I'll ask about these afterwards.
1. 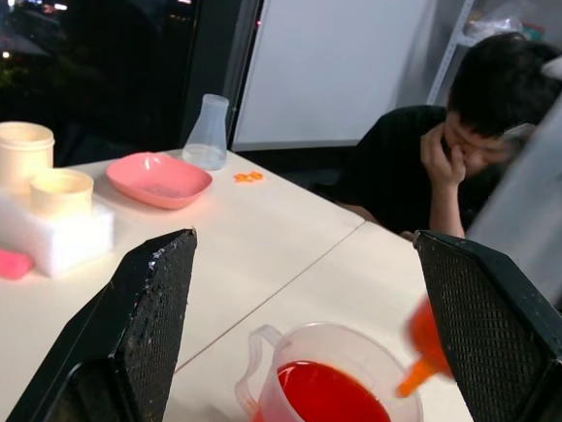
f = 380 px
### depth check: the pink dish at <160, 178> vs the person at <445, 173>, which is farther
the person

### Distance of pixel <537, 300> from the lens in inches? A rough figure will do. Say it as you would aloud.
three inches

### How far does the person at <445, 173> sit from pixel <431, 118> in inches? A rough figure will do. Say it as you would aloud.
seven inches

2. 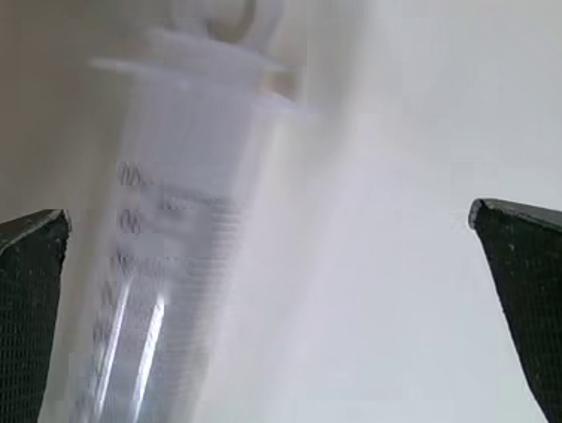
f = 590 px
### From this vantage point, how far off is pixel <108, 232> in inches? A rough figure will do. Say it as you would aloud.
five inches

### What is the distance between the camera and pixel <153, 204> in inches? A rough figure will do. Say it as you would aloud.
five inches

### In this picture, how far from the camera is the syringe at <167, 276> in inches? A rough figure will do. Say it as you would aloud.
five inches

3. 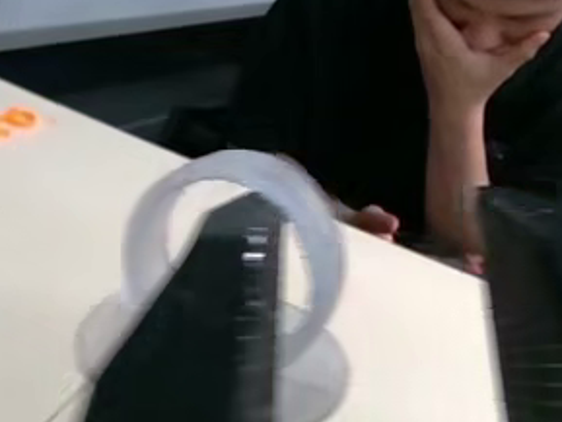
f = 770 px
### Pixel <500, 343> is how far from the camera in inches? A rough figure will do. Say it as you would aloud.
four inches

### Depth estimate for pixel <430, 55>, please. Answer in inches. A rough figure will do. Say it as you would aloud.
twenty-eight inches

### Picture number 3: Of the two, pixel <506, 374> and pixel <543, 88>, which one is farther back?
pixel <543, 88>

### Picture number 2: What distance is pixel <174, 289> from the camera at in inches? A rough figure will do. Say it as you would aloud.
five inches

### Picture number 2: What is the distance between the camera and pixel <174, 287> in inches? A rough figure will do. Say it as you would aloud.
five inches

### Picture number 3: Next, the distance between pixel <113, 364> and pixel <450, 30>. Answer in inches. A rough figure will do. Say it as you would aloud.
twenty-six inches

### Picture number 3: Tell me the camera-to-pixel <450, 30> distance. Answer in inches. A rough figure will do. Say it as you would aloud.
twenty-seven inches

